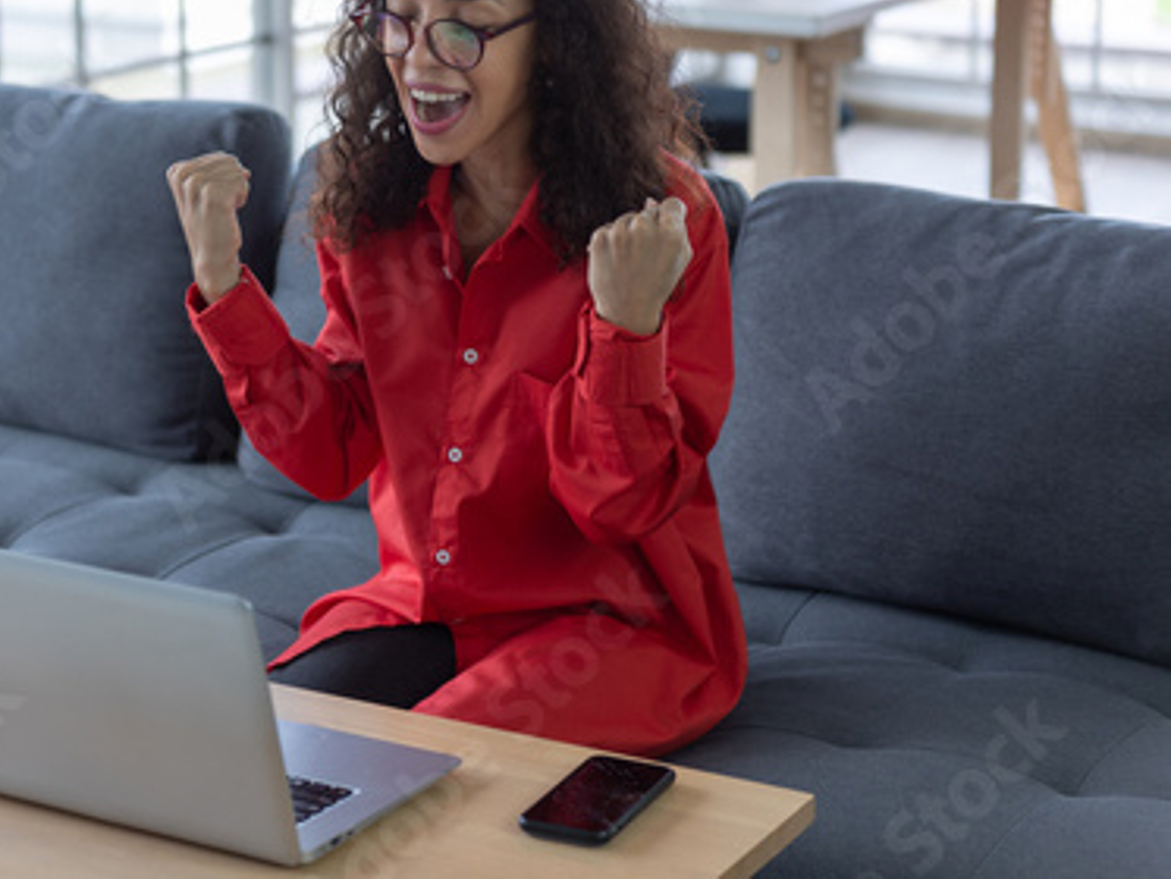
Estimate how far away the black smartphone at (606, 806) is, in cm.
225.3
